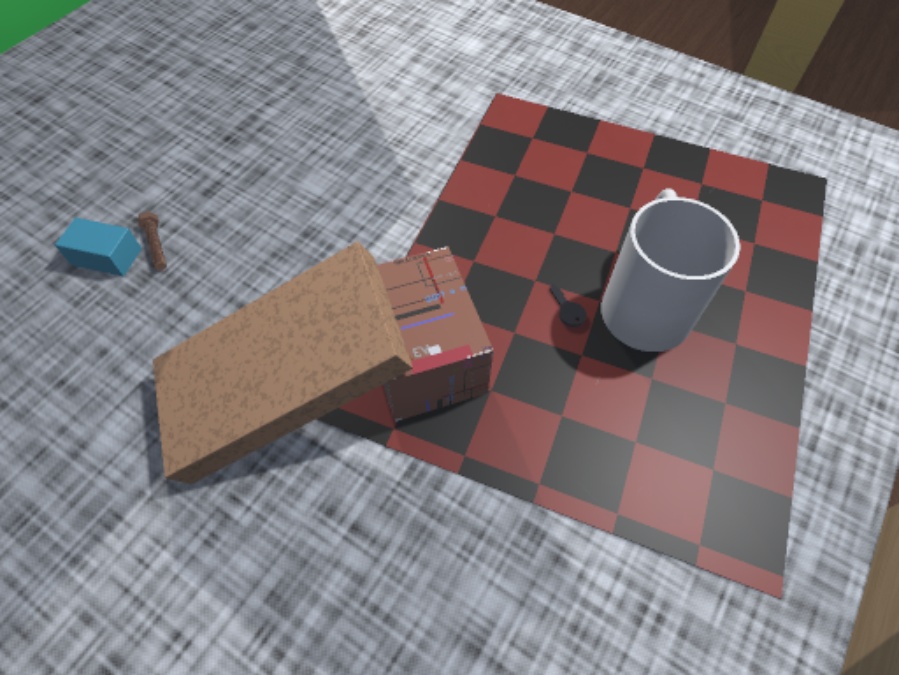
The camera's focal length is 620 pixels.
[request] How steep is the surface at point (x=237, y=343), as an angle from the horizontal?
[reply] 24°
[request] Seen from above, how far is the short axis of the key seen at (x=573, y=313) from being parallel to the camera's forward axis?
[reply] 48°
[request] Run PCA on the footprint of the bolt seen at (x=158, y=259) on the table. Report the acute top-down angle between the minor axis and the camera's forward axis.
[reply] 65°
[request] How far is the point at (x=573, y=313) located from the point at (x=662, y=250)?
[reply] 3.4 inches
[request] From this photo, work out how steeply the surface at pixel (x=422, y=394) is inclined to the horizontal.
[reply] 90°
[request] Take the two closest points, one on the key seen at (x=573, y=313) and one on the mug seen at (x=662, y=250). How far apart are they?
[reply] 0.5 inches
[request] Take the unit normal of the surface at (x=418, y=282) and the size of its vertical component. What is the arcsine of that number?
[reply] 90°
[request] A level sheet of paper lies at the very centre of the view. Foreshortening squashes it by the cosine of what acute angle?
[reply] 31°
